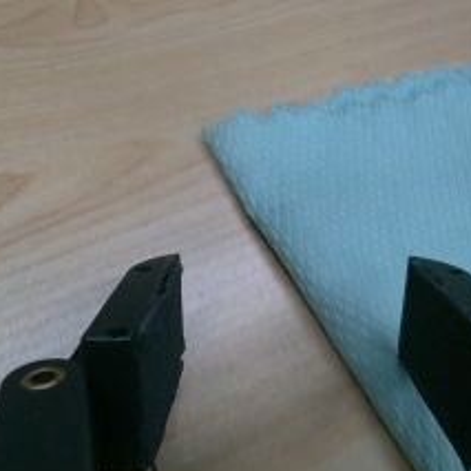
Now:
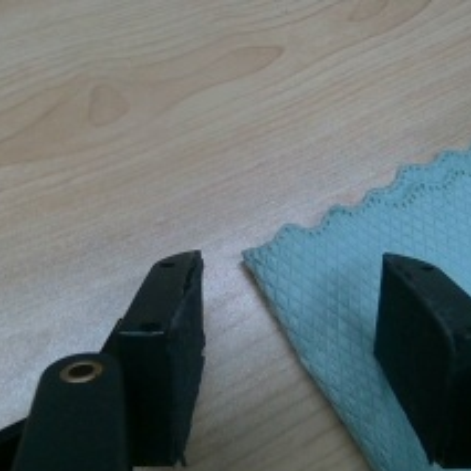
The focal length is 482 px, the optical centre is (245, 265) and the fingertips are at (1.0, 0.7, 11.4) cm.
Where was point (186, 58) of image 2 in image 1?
out of view
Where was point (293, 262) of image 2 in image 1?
[244, 143]
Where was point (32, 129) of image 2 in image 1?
[21, 23]
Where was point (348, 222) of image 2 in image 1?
[293, 119]
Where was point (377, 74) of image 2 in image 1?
[324, 20]
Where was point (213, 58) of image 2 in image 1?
out of view
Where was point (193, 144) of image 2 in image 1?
[164, 52]
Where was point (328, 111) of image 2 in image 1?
[282, 42]
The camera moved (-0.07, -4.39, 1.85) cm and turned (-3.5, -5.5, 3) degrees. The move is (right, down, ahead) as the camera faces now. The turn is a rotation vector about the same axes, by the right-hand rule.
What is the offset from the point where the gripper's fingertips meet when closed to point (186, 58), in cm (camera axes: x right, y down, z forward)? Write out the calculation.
Match in image 1: out of view, so can't triangulate
Estimated depth ≈ 14.8 cm
Right of the camera = (x − centre x) × depth ÷ focal length = (186 − 245) × 14.8 ÷ 482 = -1.8 cm
Down from the camera = (y − centre y) × depth ÷ focal length = (58 − 265) × 14.8 ÷ 482 = -6.4 cm
Offset = (right, down, depth) − fingertips = (-1.8, -6.4, 14.8) − (1.0, 0.7, 11.4) = (-2.8, -7.1, 3.4) cm
Between the fingers? no
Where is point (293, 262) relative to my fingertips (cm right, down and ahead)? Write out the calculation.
Match in image 1: (244, 143)
Lens distortion: small
Without the rotation = (244, 143) rotated by (3.5, 5.5, -3) degrees = (283, 110)
Disparity in y = 110 − 262 = -152 px
Pixels from centre = 110 − 265 = -155 px
Depth = (focal length × move down − pixels from centre × move ahead) ÷ disparity = (482 × (-4.39) − (-155) × 1.85) ÷ (-152) = (-2115.98 − (-286.75)) ÷ (-152) = -1829.23 ÷ (-152) = 12.0 cm
Right of the camera = (x − centre x) × depth ÷ focal length = (293 − 245) × 12.0 ÷ 482 = 1.2 cm
Down from the camera = (y − centre y) × depth ÷ focal length = (262 − 265) × 12.0 ÷ 482 = -0.1 cm
Offset = (right, down, depth) − fingertips = (1.2, -0.1, 12.0) − (1.0, 0.7, 11.4) = (0.2, -0.8, 0.6) cm
Between the fingers? maybe
